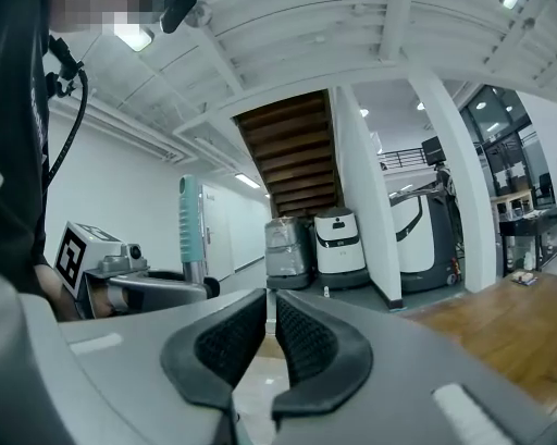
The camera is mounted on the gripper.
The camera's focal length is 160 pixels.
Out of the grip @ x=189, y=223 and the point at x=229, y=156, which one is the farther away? The point at x=229, y=156.
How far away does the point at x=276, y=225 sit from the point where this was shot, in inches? 94.7 in.
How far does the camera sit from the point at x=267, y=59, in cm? 119.4 cm.
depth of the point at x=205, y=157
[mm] 2629 mm.
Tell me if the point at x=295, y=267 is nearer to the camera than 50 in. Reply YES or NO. NO.
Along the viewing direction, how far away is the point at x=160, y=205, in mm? 2155 mm.
